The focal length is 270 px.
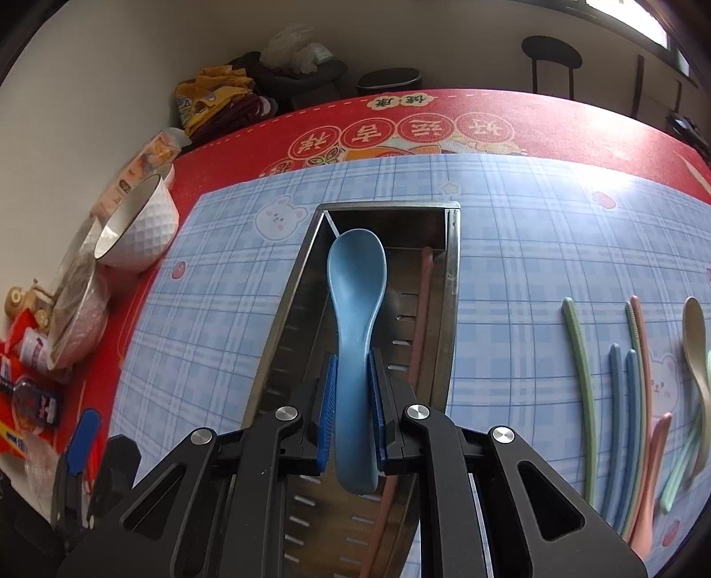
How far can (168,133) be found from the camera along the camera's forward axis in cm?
48.2

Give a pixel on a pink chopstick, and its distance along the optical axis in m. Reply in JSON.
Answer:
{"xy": [420, 311], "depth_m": 0.167}

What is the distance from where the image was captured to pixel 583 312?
133 mm

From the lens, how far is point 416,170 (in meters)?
0.24

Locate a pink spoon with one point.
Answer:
(651, 471)

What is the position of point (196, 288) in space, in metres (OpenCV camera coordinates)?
(-0.154, -0.007, 0.245)

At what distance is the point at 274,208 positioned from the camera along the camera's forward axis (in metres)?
0.27

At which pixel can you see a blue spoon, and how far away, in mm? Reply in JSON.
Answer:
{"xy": [356, 285], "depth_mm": 155}

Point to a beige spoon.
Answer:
[698, 338]

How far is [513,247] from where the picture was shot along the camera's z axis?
0.17m

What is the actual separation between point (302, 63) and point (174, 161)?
52.2 cm

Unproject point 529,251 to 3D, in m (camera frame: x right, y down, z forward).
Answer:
(0.128, -0.031, 0.165)

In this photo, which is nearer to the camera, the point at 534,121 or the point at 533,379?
the point at 533,379

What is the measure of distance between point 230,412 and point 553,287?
9.48 inches

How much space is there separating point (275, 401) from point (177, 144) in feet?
2.28

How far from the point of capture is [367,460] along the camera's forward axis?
0.09m

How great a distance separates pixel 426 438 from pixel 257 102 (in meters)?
0.80

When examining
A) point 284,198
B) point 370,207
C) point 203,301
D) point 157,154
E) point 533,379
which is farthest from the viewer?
point 157,154

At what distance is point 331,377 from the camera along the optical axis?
0.329 ft

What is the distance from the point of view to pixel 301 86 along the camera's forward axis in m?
0.66

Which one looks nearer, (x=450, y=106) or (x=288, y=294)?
(x=288, y=294)

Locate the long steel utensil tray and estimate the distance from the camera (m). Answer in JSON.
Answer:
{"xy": [289, 303], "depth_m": 0.152}
